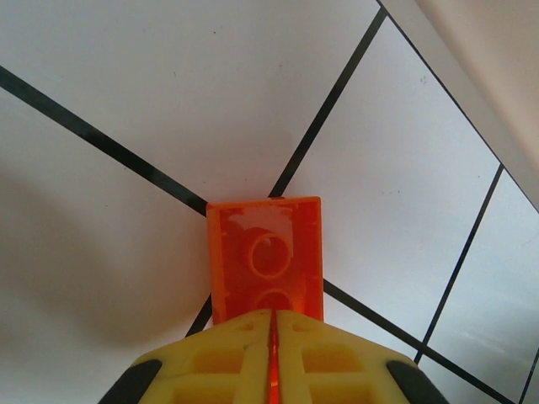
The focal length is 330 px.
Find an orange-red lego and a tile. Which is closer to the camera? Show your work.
Orange-red lego: at (264, 241), depth ≈ 9.2 cm
Tile: at (487, 330), depth ≈ 16.6 cm
Compare the depths: 9.2 < 16.6
Closer to the camera: orange-red lego
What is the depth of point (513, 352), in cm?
17.9
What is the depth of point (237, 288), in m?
0.090
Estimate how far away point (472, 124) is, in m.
0.150
